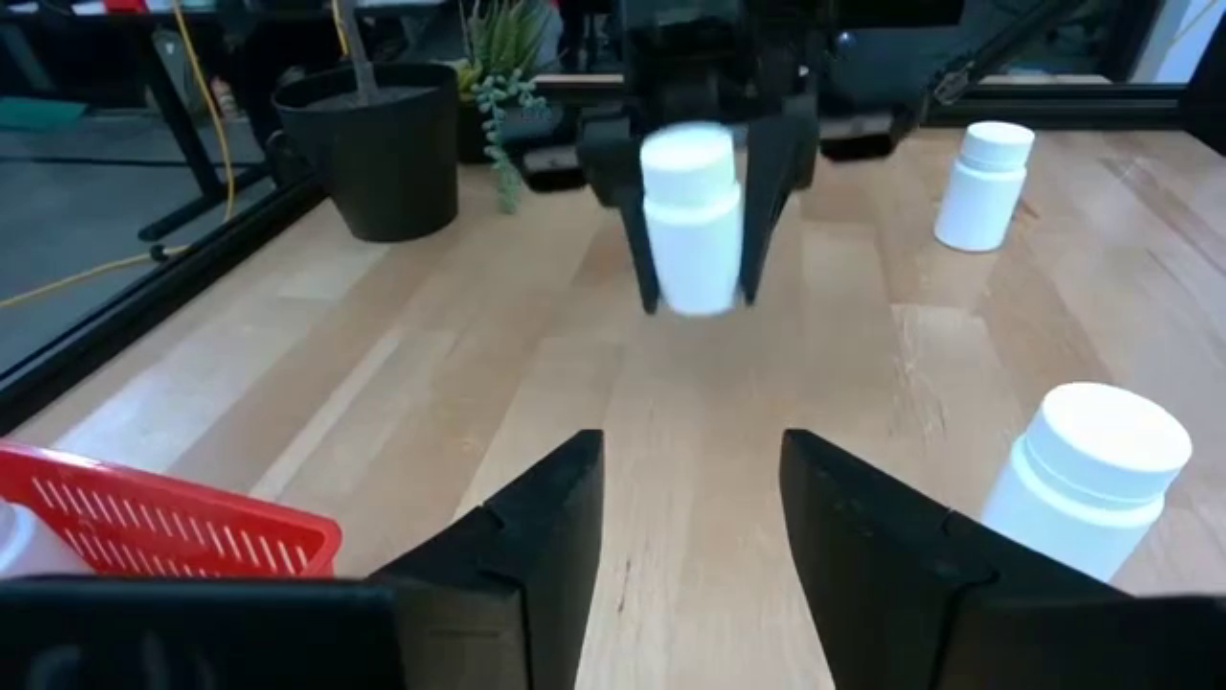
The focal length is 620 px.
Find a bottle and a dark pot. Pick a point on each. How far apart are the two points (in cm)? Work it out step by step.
Bottle: pixel (1100, 453), depth ~ 16.5 cm
Dark pot: pixel (376, 146), depth ~ 38.2 cm
Offset across the image ~ 31.9 cm
Depth offset = 38.2 - 16.5 = 21.7 cm
Straight-line distance = sqrt(offset across the image**2 + depth offset**2) = sqrt(31.9**2 + 21.7**2) = 38.6 cm
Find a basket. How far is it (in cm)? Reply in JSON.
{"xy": [156, 526], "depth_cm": 19.7}
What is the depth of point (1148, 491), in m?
0.164
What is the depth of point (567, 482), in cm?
8.2
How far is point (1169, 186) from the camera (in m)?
0.440
